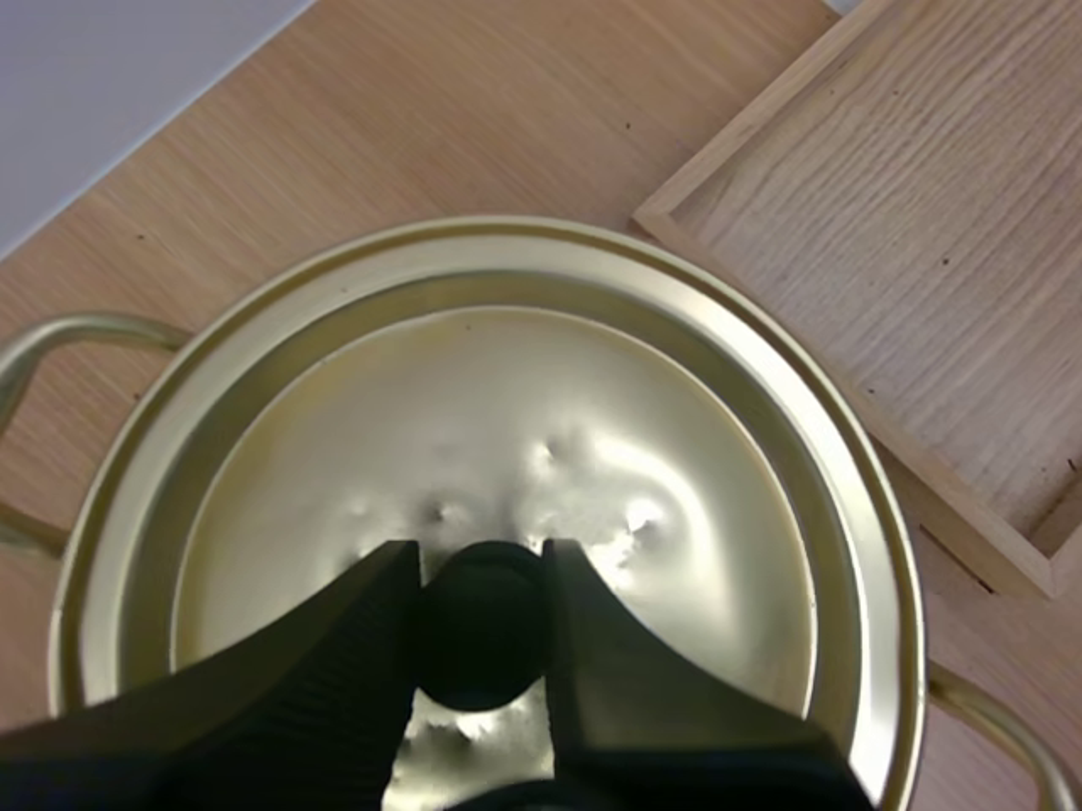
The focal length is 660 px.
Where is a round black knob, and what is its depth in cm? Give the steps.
Pixel: (482, 639)
Edges: (481, 543), (481, 710)
Size in pixels = 710 - 543 = 167 px
Actual size ~ 2.9 cm
Depth = focal length * actual size / size in pixels = 660 * 2.9 / 167 = 11.5 cm
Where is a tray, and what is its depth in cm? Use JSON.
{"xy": [879, 222], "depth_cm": 21.4}
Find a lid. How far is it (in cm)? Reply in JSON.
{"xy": [509, 408], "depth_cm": 14.2}
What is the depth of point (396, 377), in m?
0.14
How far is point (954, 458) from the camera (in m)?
0.20
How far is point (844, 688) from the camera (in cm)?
13.0
